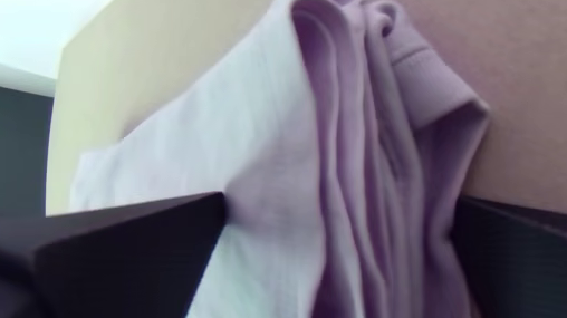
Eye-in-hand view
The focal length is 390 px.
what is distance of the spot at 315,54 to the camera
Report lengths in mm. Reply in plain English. Along the camera's viewing axis, the spot at 315,54 is 94mm out.
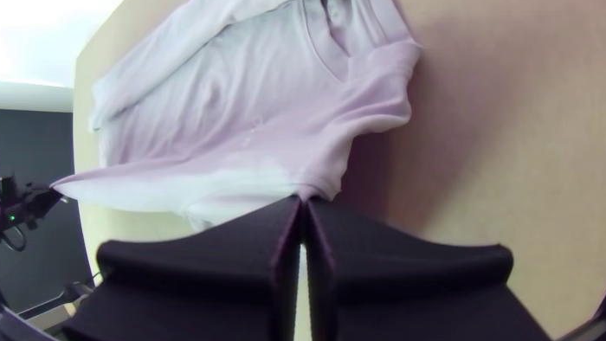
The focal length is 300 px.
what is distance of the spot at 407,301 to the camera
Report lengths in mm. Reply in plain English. Along the camera's viewing axis, the spot at 407,301 is 41mm out.
